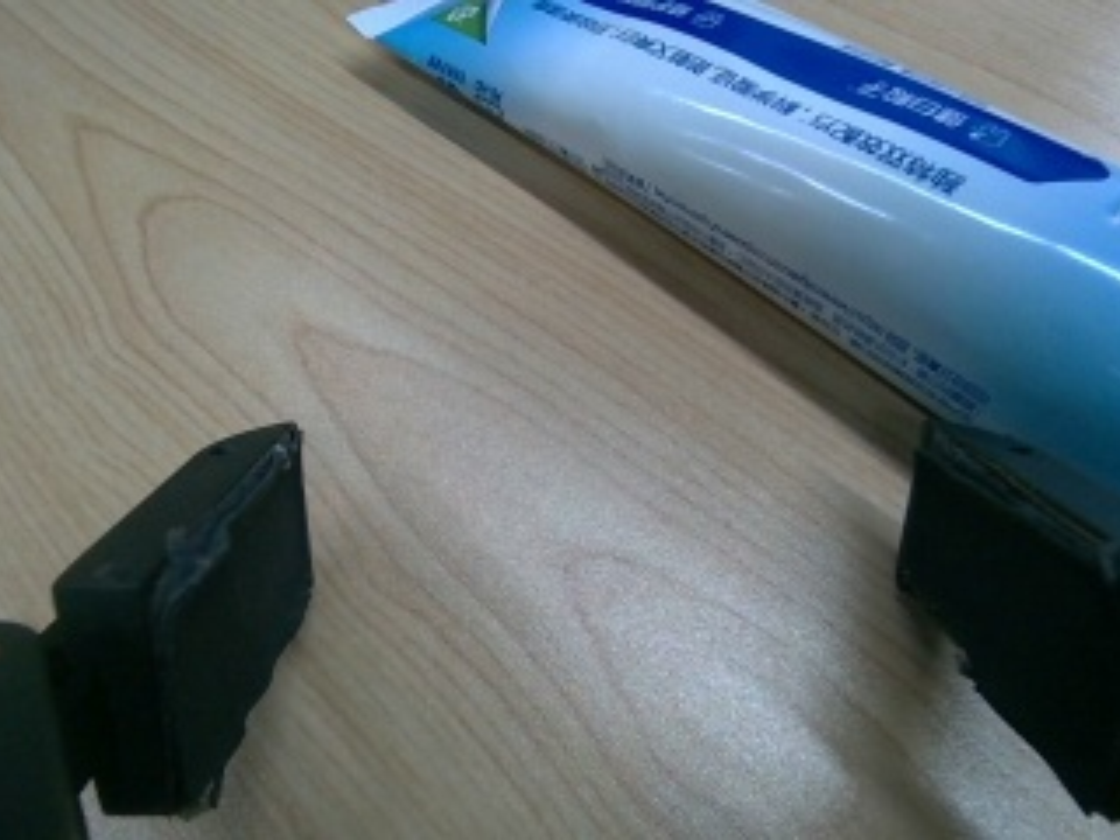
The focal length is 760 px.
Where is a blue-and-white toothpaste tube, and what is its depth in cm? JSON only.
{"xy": [1055, 299], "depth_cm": 8.9}
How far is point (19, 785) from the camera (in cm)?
4.7
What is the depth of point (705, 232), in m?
0.116
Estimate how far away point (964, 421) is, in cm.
10.1
